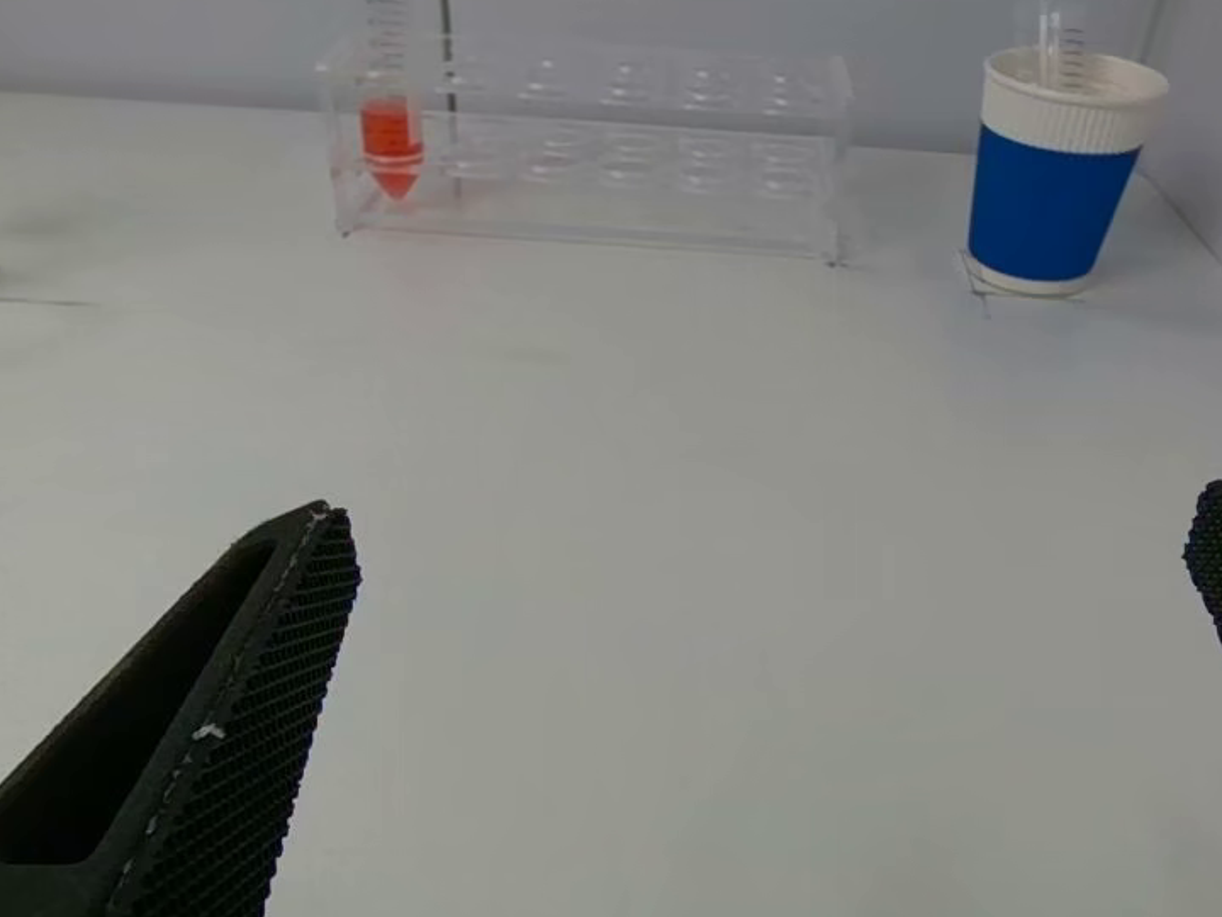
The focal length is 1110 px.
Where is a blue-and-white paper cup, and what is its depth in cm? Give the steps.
Location: (1059, 136)
Edge pixels: (1052, 293), (1074, 93)
Apparent span = √((1074 - 1052)² + (293 - 93)²) = 201 px
Physical span ≈ 8.8 cm
Depth = focal length · physical span / apparent span = 1110 · 8.8 / 201 = 48.6 cm
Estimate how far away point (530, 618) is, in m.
0.319
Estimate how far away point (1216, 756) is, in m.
0.291
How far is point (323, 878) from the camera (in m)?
0.248
